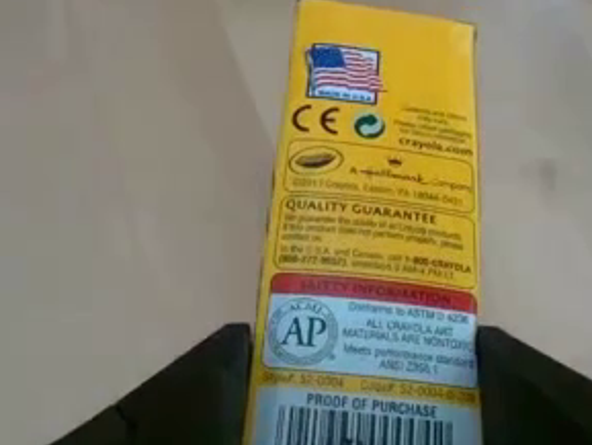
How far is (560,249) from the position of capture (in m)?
0.221

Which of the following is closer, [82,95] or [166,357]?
[166,357]

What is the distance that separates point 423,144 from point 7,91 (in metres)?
0.142

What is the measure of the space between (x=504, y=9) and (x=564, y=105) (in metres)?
0.051

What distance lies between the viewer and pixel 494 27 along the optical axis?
271mm

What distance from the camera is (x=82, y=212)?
191 mm

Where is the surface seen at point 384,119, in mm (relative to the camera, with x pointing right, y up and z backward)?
(17, 19, -125)

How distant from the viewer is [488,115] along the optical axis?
0.804ft

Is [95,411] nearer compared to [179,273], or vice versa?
[95,411]

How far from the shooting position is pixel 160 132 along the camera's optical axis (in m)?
0.210

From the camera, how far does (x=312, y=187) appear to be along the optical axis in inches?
4.60

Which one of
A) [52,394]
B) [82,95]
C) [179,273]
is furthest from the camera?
[82,95]

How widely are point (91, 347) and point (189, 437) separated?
0.364ft

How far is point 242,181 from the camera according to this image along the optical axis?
20.7 cm

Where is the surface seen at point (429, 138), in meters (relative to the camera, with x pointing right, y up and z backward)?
(0.025, 0.016, -0.124)

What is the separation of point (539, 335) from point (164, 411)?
15.9 centimetres

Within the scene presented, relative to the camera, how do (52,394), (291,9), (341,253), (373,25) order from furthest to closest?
1. (291,9)
2. (52,394)
3. (373,25)
4. (341,253)

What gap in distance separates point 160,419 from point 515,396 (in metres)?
0.046

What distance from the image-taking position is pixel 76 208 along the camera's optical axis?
0.191m

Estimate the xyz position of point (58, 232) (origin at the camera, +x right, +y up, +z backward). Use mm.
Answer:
(-67, -3, -186)

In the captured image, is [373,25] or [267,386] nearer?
[267,386]

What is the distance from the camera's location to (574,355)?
0.662 feet
